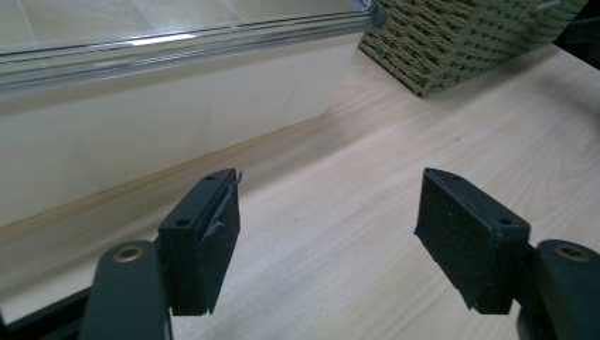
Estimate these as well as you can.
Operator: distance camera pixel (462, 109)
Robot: 12 inches, roughly.
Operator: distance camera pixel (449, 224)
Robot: 3 inches, roughly.
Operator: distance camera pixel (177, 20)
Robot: 9 inches, roughly.
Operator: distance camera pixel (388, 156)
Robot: 9 inches, roughly.
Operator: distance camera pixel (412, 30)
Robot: 11 inches, roughly.
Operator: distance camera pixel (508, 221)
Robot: 3 inches, roughly.
